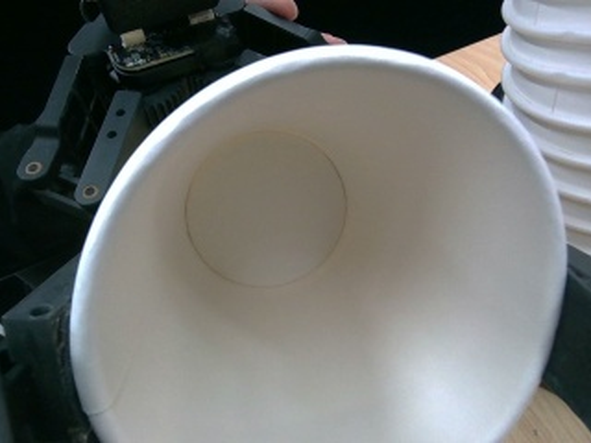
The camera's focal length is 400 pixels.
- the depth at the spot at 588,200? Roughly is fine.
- From where the picture was taken, the spot at 588,200 is about 5 in away.
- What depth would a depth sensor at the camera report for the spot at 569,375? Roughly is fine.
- The camera's distance to the spot at 569,375 comes out to 3 in.
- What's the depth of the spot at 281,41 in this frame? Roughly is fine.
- The spot at 281,41 sits 6 in from the camera.
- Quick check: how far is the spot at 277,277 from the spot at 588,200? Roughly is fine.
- A string stretched from the spot at 277,277 to the spot at 588,200 would measure 4 in.
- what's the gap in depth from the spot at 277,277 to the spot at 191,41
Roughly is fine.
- The range offset of the spot at 191,41 beyond the spot at 277,277 is 1 in.
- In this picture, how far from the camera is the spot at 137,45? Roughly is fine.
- Relative to the camera, the spot at 137,45 sits at a depth of 6 in.
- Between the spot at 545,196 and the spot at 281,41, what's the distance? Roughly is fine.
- Going straight from the spot at 545,196 to the spot at 281,41 covers 5 in.
